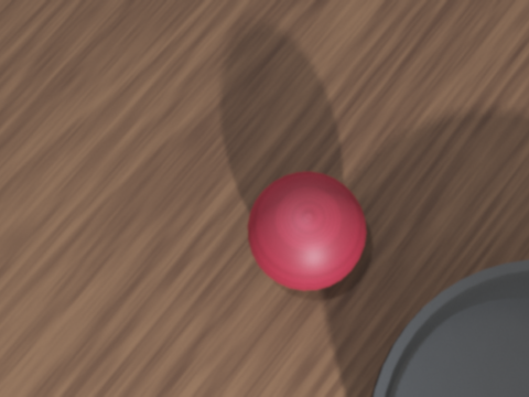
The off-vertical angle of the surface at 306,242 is 67°.
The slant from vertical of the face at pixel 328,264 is 39°.
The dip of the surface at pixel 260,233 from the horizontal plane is 54°.
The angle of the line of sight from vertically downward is 15°.
